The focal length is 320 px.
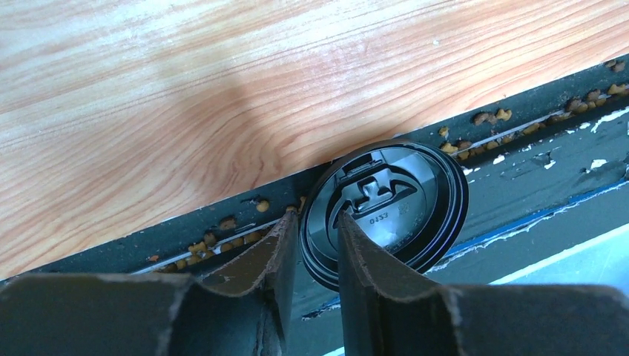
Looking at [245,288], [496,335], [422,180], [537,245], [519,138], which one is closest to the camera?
[496,335]

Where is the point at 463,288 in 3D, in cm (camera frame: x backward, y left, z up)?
(-3.4, -1.5, -1.1)

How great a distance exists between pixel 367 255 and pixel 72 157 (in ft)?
0.376

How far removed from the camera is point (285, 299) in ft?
0.346

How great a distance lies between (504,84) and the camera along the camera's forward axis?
0.511 feet

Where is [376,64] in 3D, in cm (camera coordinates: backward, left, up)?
(-13.3, -2.3, 4.9)

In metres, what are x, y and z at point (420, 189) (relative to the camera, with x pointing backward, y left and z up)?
(-0.172, -0.054, -0.004)

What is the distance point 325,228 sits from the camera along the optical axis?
0.169 m

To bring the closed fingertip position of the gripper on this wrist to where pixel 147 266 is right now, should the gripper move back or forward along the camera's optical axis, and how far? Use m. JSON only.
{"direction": "forward", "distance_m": 0.029}

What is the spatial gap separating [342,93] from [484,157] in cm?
10.3

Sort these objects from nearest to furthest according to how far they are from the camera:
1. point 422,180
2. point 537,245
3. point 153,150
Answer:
1. point 153,150
2. point 422,180
3. point 537,245

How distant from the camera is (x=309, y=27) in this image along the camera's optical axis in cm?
11.8

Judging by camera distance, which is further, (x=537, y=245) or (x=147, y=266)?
(x=537, y=245)

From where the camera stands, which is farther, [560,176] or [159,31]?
[560,176]

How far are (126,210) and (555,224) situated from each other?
10.60 inches

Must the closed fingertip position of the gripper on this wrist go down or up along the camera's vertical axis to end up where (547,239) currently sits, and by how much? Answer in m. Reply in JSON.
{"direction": "down", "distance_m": 0.026}

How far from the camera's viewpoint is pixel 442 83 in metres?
0.146

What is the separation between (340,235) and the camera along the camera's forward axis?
5.34 inches

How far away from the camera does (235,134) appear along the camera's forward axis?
0.434ft

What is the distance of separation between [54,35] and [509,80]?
7.27 inches

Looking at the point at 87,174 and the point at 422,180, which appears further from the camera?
the point at 422,180

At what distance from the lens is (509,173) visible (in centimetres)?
19.3

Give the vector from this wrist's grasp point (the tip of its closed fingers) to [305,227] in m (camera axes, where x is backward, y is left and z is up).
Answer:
(-0.012, 0.006, -0.006)

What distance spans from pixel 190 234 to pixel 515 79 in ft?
0.612

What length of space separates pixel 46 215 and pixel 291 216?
0.099 m

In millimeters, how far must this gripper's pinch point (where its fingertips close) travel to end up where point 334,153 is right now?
32

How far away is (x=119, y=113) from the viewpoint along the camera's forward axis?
11.6cm
